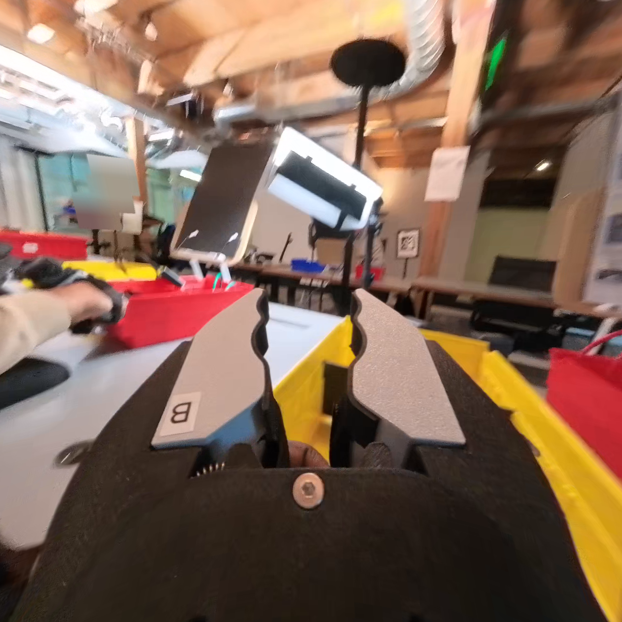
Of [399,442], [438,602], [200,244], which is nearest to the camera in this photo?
[438,602]

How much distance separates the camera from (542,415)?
8.50 inches

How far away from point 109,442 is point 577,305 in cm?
68.3

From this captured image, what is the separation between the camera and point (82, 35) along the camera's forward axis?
3217 millimetres

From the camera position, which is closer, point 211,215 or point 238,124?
point 211,215

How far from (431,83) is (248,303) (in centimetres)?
458.3

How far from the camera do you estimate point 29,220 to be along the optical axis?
4.994 meters

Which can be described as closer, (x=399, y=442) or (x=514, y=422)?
(x=399, y=442)

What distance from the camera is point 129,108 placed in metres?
3.724

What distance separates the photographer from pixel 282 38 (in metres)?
2.959

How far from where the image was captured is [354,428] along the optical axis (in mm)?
74

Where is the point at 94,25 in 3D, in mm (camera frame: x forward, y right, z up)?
(3069, -2551, 3358)

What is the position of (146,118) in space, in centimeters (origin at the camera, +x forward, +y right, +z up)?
(401.7, -253.6, 297.0)

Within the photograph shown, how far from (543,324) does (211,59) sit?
4712mm

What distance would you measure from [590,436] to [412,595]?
42.2 cm

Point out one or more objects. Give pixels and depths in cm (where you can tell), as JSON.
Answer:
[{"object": "lamp stand", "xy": [362, 151], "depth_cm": 149.1}, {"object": "yellow bin", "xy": [504, 404]}]

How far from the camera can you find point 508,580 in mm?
39

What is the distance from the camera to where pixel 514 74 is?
11.597 feet
